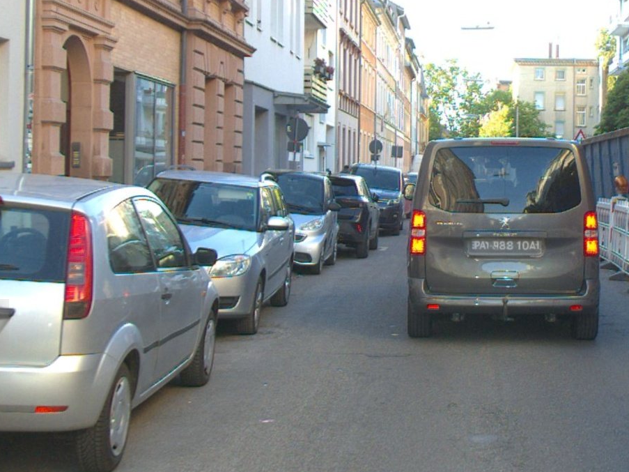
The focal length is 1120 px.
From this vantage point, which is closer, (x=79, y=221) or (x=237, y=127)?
(x=79, y=221)

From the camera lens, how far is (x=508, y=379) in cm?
857

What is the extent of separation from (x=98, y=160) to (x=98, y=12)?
2.05 metres

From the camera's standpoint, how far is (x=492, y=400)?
7773mm

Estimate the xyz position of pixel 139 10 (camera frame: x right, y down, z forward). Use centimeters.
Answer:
(-289, -357, 1895)

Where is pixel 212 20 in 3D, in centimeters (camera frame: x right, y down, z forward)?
(-205, -414, 2281)

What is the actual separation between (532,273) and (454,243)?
0.74 meters

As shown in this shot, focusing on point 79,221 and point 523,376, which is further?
point 523,376

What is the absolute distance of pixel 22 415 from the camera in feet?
18.4

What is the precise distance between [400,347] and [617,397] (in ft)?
9.10

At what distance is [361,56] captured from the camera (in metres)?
59.1

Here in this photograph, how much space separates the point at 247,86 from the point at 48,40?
12.3 m

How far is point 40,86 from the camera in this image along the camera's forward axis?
1474 cm

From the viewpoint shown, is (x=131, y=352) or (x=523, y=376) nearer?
(x=131, y=352)

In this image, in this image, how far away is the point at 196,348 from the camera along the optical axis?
27.0ft

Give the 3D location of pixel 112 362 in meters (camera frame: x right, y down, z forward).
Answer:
(-1.01, 0.60, 5.88)

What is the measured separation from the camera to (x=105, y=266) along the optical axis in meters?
5.92

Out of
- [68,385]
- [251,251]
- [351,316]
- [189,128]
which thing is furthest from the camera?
[189,128]

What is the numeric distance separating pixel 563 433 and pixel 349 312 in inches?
256

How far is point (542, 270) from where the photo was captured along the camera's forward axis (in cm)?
1001

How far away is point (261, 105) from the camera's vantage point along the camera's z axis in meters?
28.1

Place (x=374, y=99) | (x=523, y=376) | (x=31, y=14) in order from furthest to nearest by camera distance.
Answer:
(x=374, y=99)
(x=31, y=14)
(x=523, y=376)

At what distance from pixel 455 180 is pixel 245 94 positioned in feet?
56.5
